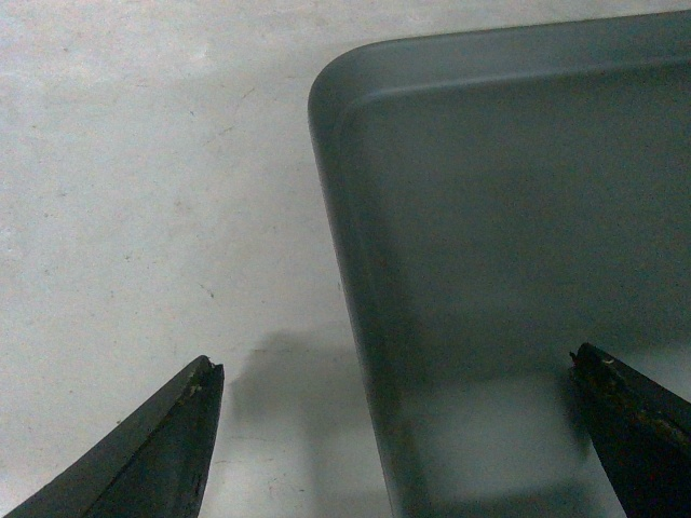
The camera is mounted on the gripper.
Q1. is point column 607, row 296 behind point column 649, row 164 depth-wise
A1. no

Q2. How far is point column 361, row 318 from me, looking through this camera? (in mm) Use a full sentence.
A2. Looking through the camera, point column 361, row 318 is about 108 mm away.

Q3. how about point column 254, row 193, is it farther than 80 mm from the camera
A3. yes

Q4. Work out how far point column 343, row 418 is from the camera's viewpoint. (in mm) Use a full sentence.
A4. The estimated depth of point column 343, row 418 from the camera is 102 mm.

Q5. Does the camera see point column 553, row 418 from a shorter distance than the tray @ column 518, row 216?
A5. yes

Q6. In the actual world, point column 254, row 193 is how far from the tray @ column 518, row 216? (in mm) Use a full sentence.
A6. The tray @ column 518, row 216 lies at a distance from point column 254, row 193 of about 81 mm.

